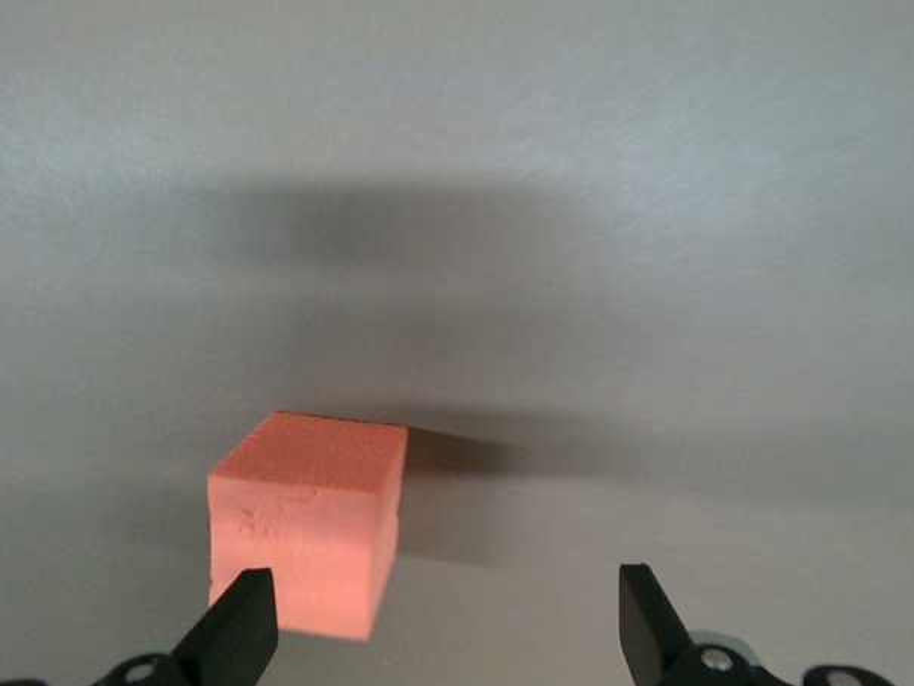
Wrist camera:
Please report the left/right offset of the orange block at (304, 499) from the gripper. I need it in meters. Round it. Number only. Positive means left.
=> 0.05
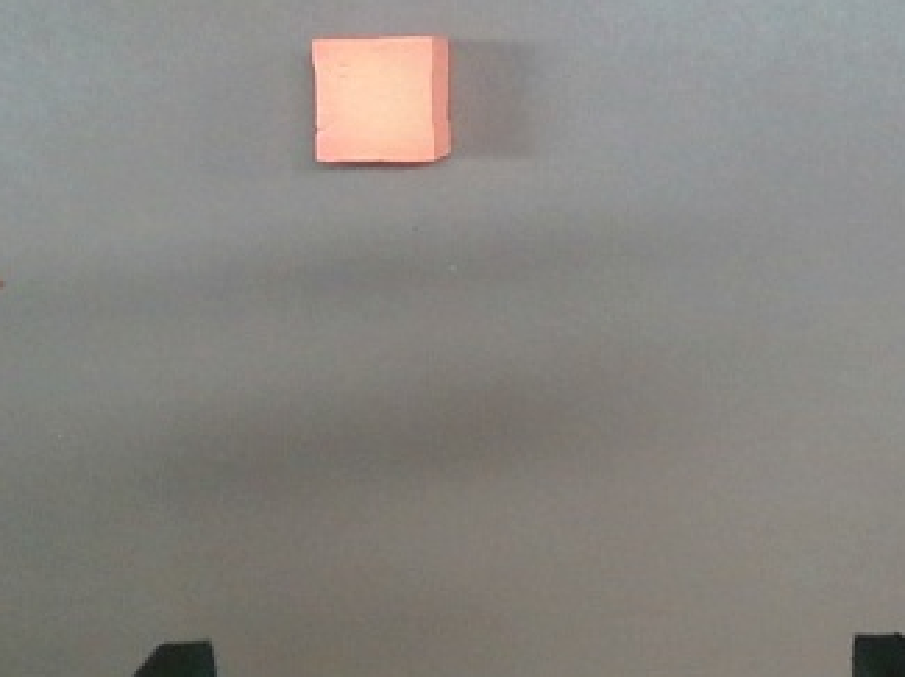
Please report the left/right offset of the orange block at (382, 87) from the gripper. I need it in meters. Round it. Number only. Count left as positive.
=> 0.10
